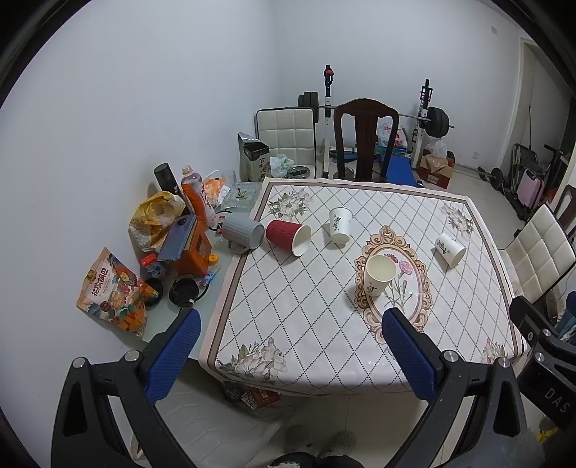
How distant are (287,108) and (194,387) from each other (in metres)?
1.566

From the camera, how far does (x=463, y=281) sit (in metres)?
0.485

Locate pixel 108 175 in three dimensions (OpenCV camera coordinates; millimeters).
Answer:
(-453, -171, 395)

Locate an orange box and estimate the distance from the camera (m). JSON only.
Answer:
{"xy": [190, 252], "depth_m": 0.502}

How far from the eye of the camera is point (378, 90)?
1713mm

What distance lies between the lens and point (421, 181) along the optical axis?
1.963m

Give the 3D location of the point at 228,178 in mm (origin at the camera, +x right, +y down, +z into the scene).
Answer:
(-237, -254, 805)

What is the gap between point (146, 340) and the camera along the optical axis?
455 mm

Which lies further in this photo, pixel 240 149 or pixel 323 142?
pixel 323 142

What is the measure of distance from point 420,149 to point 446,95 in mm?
769

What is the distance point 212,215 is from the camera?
69.4cm

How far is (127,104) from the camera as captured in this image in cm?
38.8

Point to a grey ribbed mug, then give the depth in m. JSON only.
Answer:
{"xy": [241, 232], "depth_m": 0.584}

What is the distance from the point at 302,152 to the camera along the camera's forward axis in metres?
1.443

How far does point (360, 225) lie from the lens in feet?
2.145

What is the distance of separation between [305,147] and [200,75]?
89.4 centimetres

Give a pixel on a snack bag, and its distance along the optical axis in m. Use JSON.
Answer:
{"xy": [111, 290], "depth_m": 0.393}

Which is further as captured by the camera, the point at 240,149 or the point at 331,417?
the point at 240,149

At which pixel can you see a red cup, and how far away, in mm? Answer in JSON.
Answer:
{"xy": [288, 236], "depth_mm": 555}

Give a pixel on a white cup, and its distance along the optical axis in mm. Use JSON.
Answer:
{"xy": [448, 249], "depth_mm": 505}

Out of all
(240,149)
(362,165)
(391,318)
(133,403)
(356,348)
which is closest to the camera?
(133,403)

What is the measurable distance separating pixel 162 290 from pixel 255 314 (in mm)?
294
